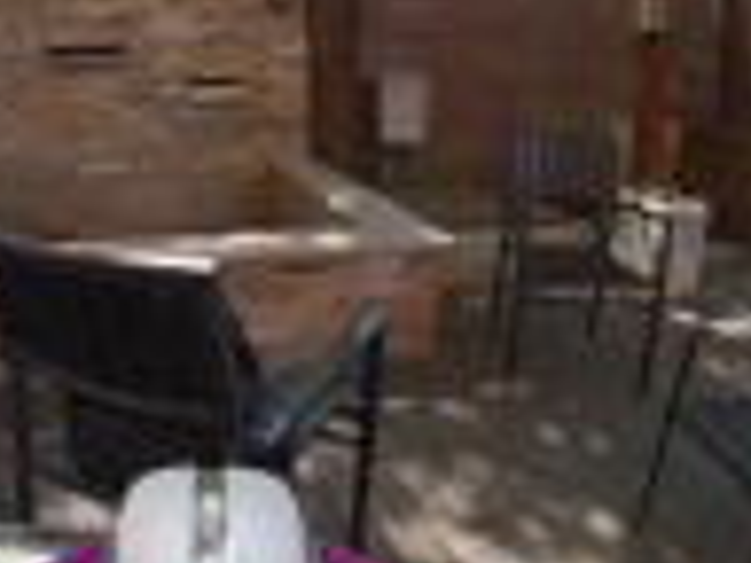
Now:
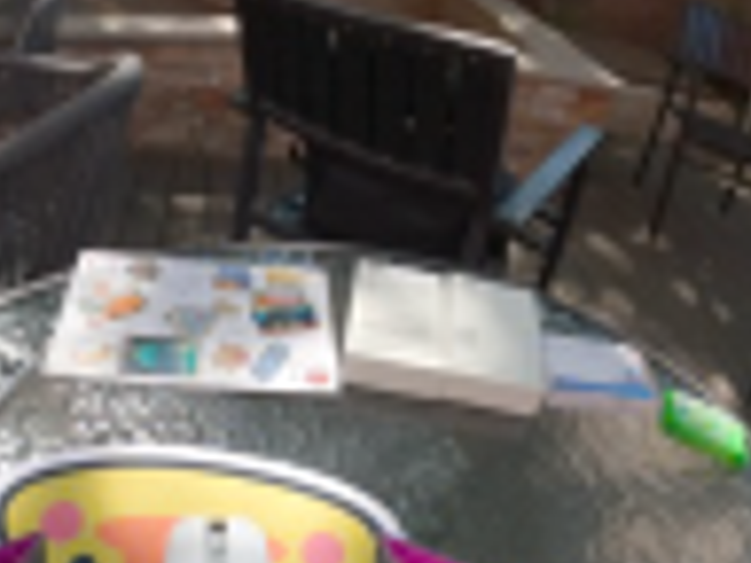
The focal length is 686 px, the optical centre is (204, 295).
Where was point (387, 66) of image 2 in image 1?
[100, 301]
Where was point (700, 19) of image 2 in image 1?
[527, 148]
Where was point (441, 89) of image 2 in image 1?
[154, 318]
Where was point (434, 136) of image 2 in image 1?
[161, 367]
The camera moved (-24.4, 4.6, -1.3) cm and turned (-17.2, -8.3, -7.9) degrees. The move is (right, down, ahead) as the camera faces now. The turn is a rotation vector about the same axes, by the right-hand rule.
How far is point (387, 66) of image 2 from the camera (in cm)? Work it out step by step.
In image 1: (100, 301)
Lens distortion: too large to triangulate
Estimated depth ~ 89.4 cm
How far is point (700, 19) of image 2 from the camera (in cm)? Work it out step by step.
In image 1: (527, 148)
Lens distortion: too large to triangulate
Estimated depth ~ 193.3 cm
